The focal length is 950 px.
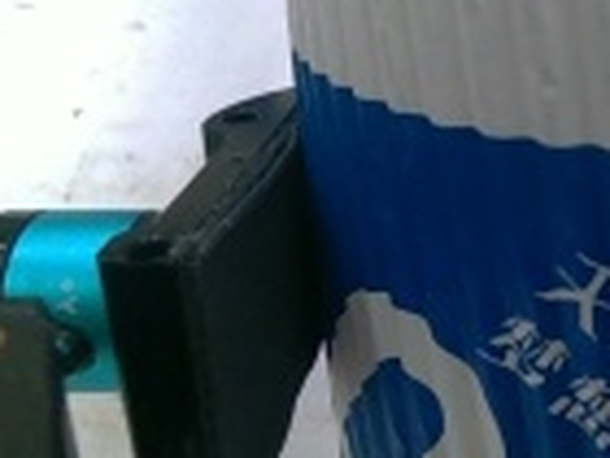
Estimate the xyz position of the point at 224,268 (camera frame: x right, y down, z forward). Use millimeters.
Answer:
(-6, 3, 77)

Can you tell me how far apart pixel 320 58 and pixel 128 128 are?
184 millimetres

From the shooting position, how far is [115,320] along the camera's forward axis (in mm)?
76

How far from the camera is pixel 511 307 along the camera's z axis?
6.9cm

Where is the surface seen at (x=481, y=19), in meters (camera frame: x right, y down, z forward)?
(0.011, -0.014, 0.060)

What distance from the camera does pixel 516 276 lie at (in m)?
0.07

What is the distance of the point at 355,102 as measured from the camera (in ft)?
0.24

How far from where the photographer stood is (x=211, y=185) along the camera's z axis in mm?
83

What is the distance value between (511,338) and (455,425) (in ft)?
0.04

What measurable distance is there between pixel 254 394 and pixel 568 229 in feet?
0.11

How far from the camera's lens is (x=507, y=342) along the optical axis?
7.0 centimetres

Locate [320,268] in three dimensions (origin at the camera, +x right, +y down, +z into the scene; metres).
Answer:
(0.002, 0.004, 0.090)

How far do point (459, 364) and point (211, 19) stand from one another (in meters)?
0.21

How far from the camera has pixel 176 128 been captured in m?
0.25

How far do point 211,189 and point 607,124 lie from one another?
1.40 inches

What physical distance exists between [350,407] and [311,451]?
4.47 inches

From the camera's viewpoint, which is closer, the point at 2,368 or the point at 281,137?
the point at 2,368

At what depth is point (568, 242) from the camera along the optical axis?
6.4 centimetres

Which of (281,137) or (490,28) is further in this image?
(281,137)

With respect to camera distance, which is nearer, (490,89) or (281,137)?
(490,89)

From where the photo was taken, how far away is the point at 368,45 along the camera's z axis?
0.224ft
